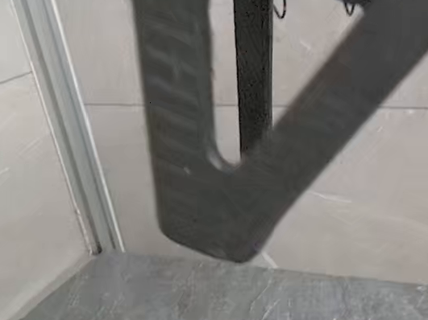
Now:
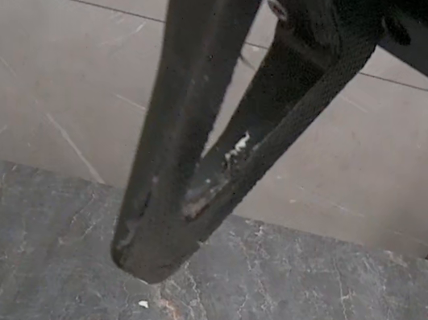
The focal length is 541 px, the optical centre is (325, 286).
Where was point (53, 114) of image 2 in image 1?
hidden
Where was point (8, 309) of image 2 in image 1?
out of view
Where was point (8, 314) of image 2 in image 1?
out of view
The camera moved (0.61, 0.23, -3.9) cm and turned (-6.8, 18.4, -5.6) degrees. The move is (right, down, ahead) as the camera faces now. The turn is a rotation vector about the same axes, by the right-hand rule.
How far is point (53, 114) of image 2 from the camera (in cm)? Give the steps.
In image 1: hidden, so can't triangulate
Depth by eye: about 69.0 cm
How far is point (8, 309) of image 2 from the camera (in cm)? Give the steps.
In image 1: out of view, so can't triangulate
Depth by eye: about 49.2 cm
